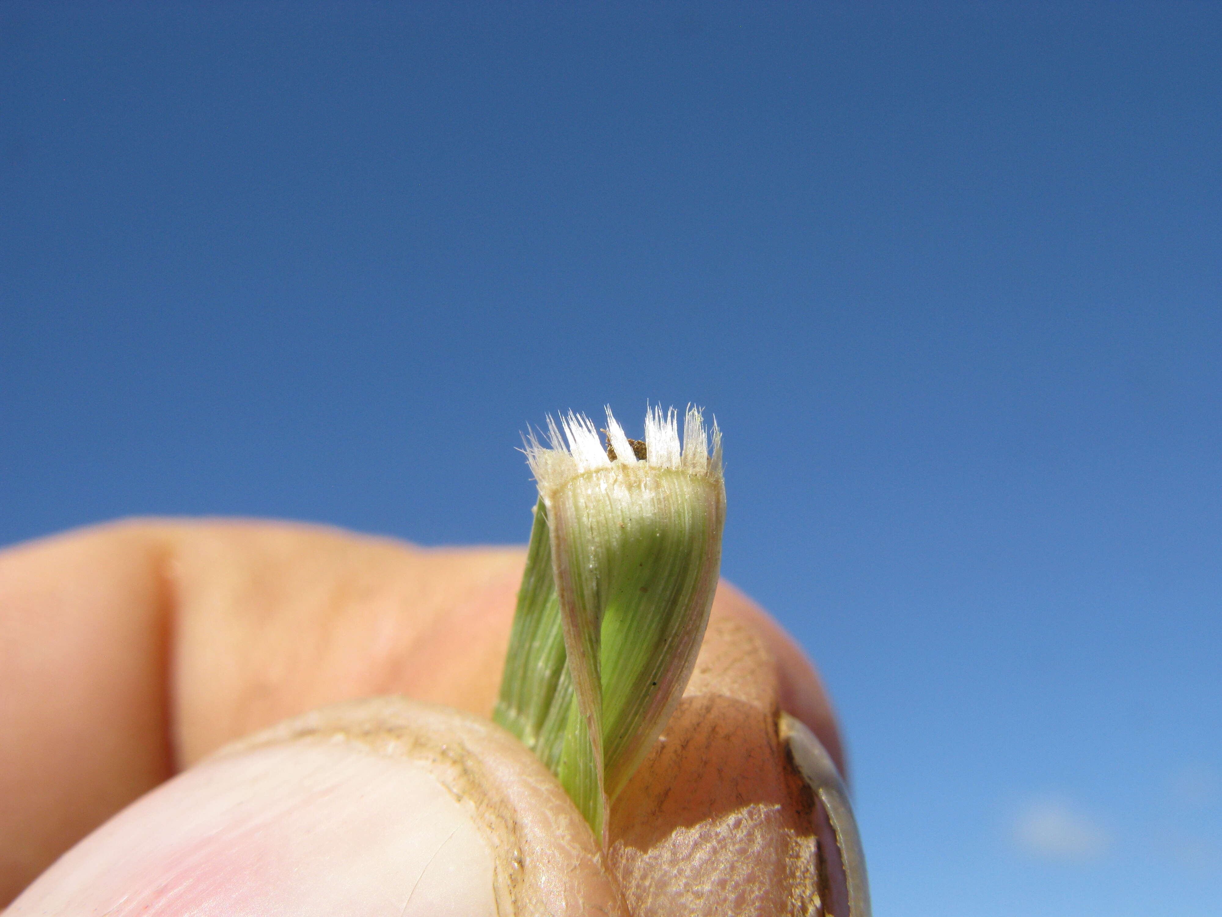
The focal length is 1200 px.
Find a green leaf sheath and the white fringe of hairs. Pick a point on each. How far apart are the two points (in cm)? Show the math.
Green leaf sheath: pixel (609, 621), depth: about 4.1 cm
White fringe of hairs: pixel (594, 451), depth: about 3.9 cm
Gap in the image plane: about 0.6 cm
Depth gap = 4.1 - 3.9 = 0.2 cm
Total distance = sqrt(gap in the image plane^2 + depth gap^2) = sqrt(0.6^2 + 0.2^2) = 0.6 cm
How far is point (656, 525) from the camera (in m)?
0.038
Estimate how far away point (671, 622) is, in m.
0.040
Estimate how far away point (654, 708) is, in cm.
4.2
